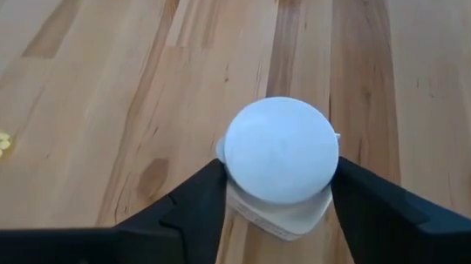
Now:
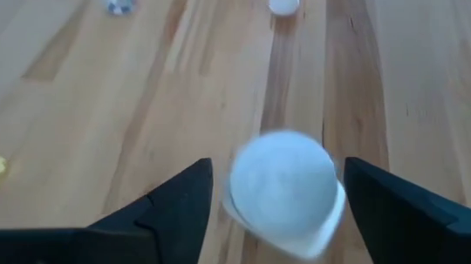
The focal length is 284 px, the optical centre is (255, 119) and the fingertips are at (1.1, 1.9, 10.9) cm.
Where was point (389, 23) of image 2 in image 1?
out of view
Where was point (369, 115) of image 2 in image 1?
[378, 87]
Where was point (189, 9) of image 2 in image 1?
out of view
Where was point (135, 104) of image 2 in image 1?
[137, 81]
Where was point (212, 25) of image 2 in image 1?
out of view
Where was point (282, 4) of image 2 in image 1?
out of view
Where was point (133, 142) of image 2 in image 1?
[136, 120]
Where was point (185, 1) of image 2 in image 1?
out of view
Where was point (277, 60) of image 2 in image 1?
[282, 32]
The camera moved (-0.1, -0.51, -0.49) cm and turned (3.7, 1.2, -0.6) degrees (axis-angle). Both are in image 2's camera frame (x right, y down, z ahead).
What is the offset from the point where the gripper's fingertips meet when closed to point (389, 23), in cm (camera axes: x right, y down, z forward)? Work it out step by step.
In image 1: out of view, so can't triangulate
Depth by eye: about 24.0 cm
Right of the camera: about 11.4 cm
Down from the camera: about -8.3 cm
Offset = (right, down, depth) - fingertips = (11.4, -8.3, 24.0) - (1.1, 1.9, 10.9) = (10.3, -10.2, 13.1) cm
Between the fingers? no
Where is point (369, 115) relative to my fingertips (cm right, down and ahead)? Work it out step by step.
In image 1: (378, 87)
Lens distortion: small
Corrected for the turn = (378, 87) rotated by (-3.7, -1.2, 0.6) degrees = (371, 107)
Parallax in y = 107 - 115 = -8 px, too small to triangulate
Depth by eye: about 20.1 cm
Right of the camera = (x - centre x) * depth / focal length = (369 - 255) * 20.1 / 284 = 8.1 cm
Down from the camera = (y - centre y) * depth / focal length = (115 - 119) * 20.1 / 284 = -0.3 cm
Offset = (right, down, depth) - fingertips = (8.1, -0.3, 20.1) - (1.1, 1.9, 10.9) = (7.0, -2.2, 9.2) cm
Between the fingers? no
